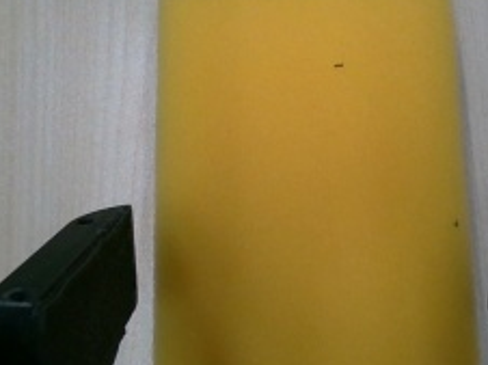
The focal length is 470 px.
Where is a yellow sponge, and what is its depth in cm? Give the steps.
Pixel: (316, 346)
Edges: (156, 209), (465, 200)
Apparent span = √((465 - 156)² + (209 - 200)²) = 309 px
Real span ≈ 6.8 cm
Depth = focal length · real span / apparent span = 470 · 6.8 / 309 = 10.3 cm
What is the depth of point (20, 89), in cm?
14.9
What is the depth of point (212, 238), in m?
0.105
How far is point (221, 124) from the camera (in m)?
0.108
